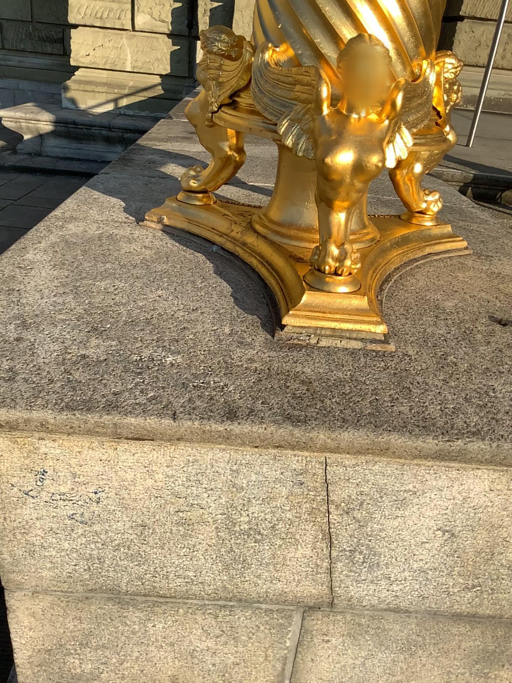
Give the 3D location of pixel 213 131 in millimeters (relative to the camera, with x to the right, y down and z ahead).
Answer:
(-105, -512, 1426)

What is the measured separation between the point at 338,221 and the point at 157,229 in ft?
1.97

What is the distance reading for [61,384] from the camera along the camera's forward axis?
85cm

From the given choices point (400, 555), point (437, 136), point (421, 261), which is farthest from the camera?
point (421, 261)

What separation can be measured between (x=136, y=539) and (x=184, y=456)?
0.22 m

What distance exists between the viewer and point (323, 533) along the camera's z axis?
107 cm

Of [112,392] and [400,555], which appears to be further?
[400,555]

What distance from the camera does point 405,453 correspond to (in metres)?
0.87

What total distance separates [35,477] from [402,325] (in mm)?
748

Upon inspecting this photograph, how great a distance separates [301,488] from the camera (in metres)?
1.02

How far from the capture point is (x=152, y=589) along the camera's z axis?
114 cm

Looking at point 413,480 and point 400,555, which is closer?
point 413,480

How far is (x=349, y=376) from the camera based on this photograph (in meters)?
0.94

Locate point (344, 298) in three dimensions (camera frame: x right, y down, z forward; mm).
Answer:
(163, -64, 1035)

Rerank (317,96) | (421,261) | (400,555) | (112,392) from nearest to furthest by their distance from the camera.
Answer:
(112,392), (317,96), (400,555), (421,261)

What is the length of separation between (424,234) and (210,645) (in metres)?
1.14

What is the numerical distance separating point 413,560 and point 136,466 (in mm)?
569

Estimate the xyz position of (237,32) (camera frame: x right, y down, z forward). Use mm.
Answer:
(-39, -666, 1249)

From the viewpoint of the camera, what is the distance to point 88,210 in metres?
1.60

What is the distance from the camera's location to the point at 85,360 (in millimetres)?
912

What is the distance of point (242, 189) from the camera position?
1.95 meters

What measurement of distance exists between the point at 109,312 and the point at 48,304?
120mm

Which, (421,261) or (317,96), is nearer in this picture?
(317,96)
